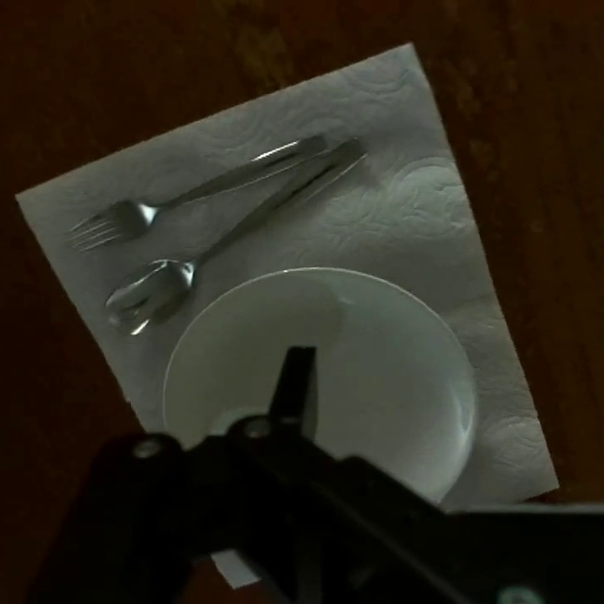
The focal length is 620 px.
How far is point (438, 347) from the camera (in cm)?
41.7
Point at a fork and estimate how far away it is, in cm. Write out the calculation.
Position in the image: (122, 221)
Endpoints: (68, 240), (324, 152)
Size in pixels = √((324 − 68)² + (240 − 152)²) = 271 px
True size ≈ 18.1 cm
Distance from the camera = focal length × true size / size in pixels = 620 × 18.1 / 271 = 41.4 cm
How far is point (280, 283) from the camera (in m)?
0.401
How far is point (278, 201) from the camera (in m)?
0.401
